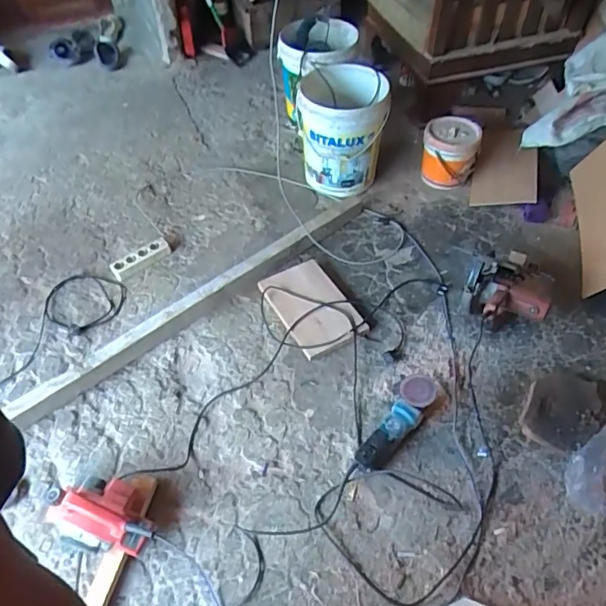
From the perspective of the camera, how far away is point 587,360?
148.3 centimetres

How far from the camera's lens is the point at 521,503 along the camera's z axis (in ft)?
4.034

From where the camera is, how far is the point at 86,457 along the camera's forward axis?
1326 mm

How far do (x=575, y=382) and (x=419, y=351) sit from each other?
0.424m

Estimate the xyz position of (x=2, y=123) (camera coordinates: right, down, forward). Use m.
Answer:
(-1.245, -0.746, 2.159)

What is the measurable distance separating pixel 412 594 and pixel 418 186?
135.8cm

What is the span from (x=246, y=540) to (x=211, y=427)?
0.309m

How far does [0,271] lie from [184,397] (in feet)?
2.645

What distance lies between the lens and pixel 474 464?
4.210 feet

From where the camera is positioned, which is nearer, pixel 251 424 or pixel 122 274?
pixel 251 424

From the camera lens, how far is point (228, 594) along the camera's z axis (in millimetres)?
1127

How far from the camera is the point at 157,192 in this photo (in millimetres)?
1927

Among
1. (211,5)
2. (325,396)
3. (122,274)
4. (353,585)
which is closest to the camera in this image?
(353,585)

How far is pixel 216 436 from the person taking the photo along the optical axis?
1.362 meters

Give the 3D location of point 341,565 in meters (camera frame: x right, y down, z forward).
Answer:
(0.085, 0.583, 1.157)

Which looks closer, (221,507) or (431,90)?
(221,507)

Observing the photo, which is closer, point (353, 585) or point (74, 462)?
point (353, 585)

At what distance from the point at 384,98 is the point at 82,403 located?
1.330 metres

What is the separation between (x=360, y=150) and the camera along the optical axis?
1.719 meters

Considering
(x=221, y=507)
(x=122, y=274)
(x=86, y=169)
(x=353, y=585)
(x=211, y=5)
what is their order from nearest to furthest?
(x=353, y=585)
(x=221, y=507)
(x=122, y=274)
(x=86, y=169)
(x=211, y=5)

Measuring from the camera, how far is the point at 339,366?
1.468 m

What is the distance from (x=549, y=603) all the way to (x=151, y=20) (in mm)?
2582

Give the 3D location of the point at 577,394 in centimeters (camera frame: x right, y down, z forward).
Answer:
(73.6, 24.5, 139.5)
